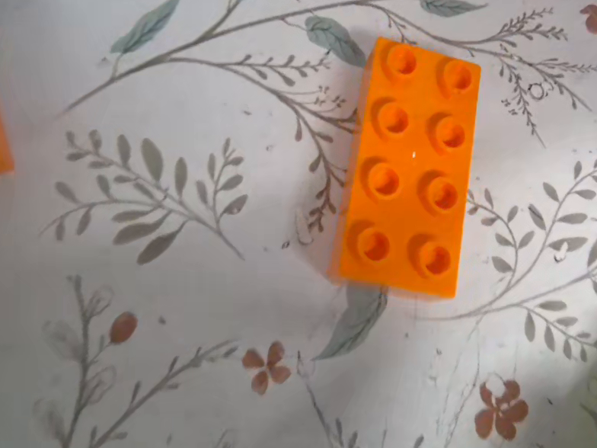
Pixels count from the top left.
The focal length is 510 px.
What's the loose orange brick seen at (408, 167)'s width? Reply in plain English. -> The loose orange brick seen at (408, 167) measures 33mm across.
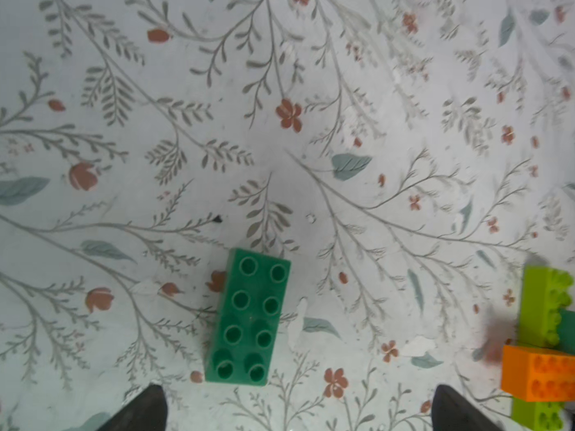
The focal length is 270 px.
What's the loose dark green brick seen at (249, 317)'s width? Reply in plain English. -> The loose dark green brick seen at (249, 317) measures 30mm across.
